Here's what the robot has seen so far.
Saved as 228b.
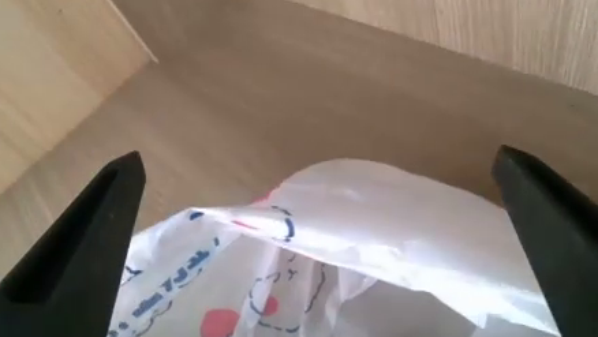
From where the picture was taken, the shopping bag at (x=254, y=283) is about twenty-seven centimetres away.
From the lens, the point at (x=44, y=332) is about seven centimetres away.
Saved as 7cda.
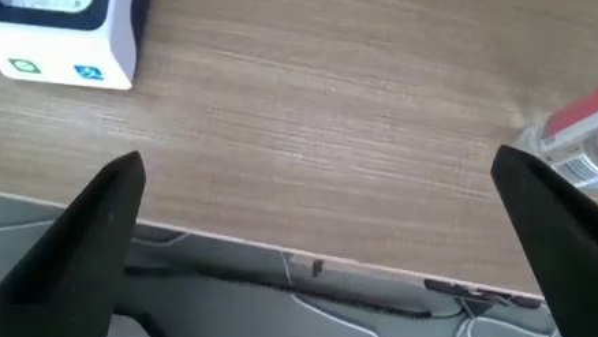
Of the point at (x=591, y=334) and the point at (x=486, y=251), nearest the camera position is the point at (x=591, y=334).
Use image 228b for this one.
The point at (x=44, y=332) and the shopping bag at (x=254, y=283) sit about twenty-one centimetres from each other.
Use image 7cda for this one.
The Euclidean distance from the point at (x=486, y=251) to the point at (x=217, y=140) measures twenty-one centimetres.
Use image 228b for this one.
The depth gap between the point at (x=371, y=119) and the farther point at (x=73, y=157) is eleven centimetres.
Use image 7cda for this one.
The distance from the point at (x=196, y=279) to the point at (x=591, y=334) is ninety-seven centimetres.
